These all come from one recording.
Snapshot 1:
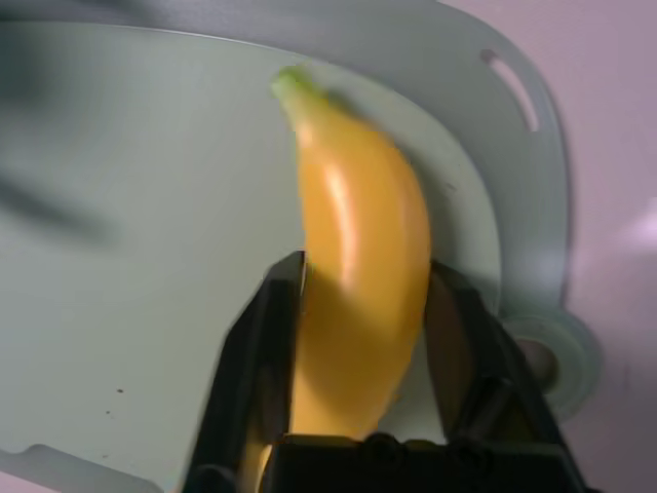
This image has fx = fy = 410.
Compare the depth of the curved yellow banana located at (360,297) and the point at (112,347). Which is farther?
the point at (112,347)
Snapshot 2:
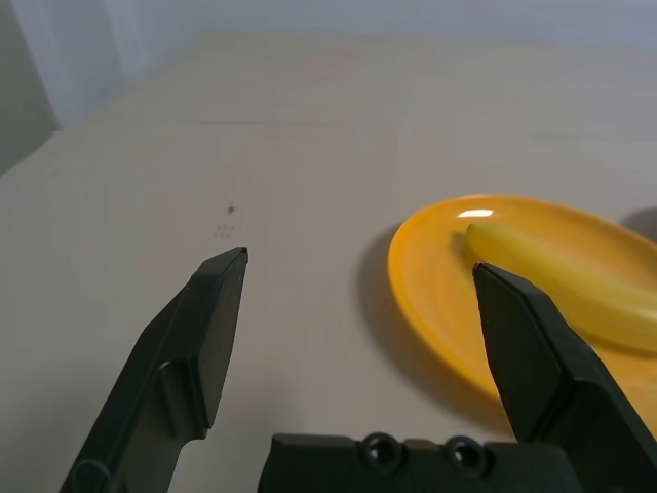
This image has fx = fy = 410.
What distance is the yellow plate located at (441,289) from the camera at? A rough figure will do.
~0.25 metres
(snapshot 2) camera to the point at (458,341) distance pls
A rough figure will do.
~0.22 metres
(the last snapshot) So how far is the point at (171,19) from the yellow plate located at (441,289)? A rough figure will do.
~0.75 metres
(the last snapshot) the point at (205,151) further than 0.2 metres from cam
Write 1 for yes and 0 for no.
1
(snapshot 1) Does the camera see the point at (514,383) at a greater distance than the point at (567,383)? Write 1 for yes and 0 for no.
0
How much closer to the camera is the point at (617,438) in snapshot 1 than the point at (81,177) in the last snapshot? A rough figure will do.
0.23 metres
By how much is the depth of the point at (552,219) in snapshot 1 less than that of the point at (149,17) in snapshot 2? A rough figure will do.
0.60 metres
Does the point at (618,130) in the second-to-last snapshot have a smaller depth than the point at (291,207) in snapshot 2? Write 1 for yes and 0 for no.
1
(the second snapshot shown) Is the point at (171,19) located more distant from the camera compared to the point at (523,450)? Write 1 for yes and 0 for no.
1
